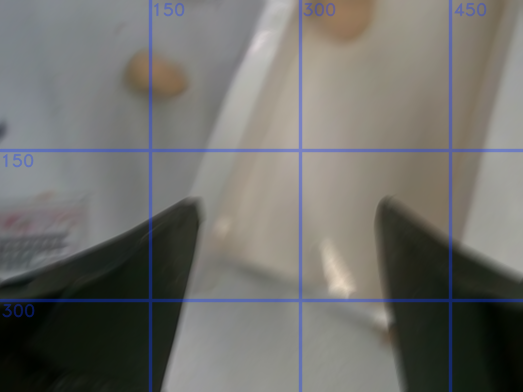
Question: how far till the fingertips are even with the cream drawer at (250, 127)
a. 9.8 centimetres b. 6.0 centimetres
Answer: b

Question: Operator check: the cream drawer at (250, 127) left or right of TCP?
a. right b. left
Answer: b

